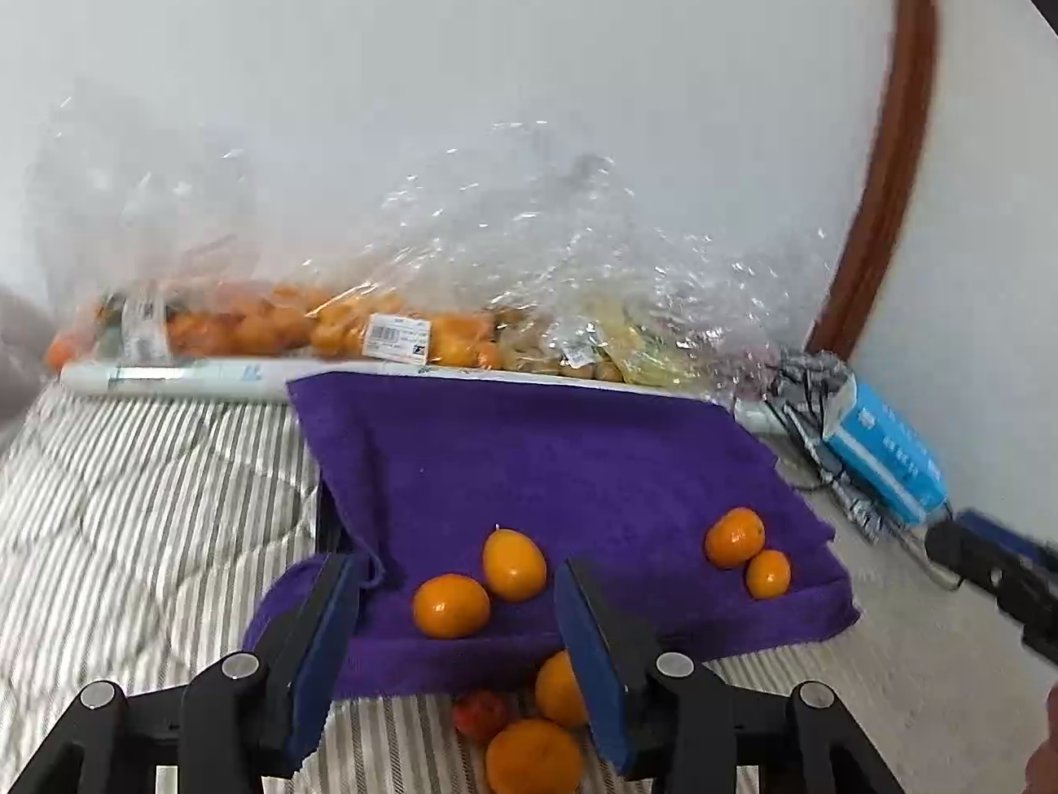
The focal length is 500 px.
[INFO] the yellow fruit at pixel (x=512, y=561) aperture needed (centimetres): 3
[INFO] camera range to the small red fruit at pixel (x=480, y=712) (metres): 0.19
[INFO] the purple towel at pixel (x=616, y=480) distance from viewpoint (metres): 0.35
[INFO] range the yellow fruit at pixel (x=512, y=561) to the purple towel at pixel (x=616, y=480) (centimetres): 14
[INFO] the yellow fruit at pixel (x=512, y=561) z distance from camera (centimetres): 25
